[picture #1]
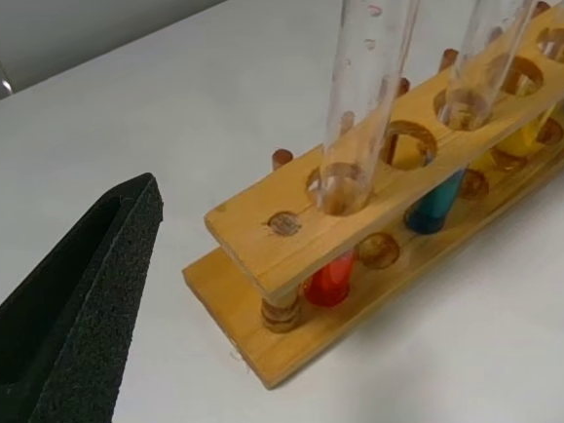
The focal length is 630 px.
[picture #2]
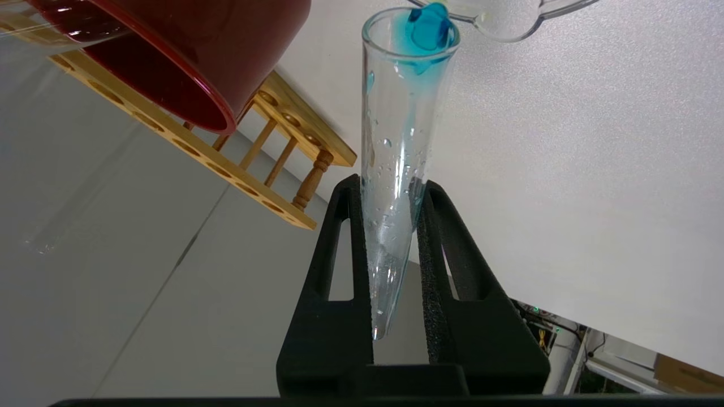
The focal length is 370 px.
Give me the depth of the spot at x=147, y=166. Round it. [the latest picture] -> 44 cm
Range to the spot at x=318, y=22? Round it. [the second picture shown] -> 21 cm
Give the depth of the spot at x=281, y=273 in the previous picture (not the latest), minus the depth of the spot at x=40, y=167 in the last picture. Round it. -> -18 cm
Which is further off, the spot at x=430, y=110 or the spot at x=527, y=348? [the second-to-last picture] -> the spot at x=527, y=348
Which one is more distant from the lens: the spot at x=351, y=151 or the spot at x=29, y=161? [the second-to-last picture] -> the spot at x=29, y=161
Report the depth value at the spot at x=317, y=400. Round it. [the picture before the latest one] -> 26 cm
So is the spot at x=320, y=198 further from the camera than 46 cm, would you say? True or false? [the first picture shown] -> false
